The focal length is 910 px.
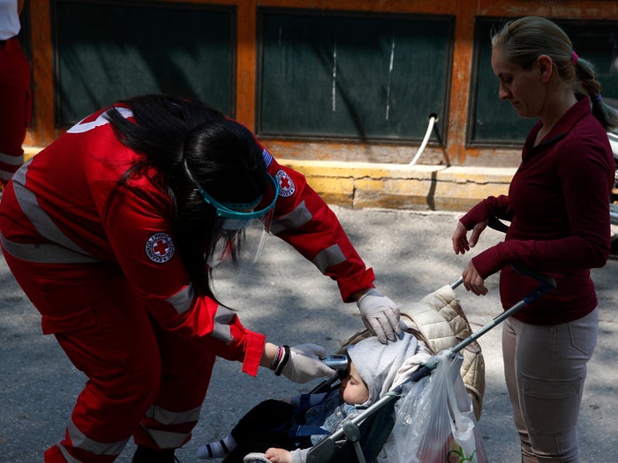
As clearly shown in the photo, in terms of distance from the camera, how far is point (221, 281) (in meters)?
5.38

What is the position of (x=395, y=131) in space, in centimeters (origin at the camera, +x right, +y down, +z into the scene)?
(66, -75, 688)

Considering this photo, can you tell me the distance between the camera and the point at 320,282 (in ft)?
17.9

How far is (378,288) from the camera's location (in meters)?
5.37

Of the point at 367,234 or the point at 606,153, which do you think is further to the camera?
the point at 367,234

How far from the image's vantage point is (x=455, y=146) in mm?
6867

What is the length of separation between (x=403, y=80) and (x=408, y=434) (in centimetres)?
441

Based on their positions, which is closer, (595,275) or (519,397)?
(519,397)

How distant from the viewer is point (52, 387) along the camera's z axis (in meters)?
4.03

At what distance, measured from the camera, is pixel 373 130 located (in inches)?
271

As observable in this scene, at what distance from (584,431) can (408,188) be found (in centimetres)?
312

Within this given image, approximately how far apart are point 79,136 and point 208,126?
443 millimetres

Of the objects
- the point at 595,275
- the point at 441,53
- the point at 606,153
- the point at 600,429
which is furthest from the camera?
the point at 441,53

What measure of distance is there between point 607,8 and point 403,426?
187 inches

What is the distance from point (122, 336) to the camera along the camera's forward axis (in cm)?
283

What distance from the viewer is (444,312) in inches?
120

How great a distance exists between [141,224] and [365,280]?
87 centimetres

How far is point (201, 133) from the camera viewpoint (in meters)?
2.50

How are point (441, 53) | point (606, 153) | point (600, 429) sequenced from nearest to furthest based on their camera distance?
point (606, 153) < point (600, 429) < point (441, 53)

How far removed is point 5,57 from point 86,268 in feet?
10.5

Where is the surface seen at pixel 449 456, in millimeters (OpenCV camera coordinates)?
(426, 681, 2764)

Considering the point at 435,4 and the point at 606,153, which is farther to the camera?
the point at 435,4

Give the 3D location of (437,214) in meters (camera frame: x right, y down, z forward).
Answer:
(0.93, -0.12, 6.65)
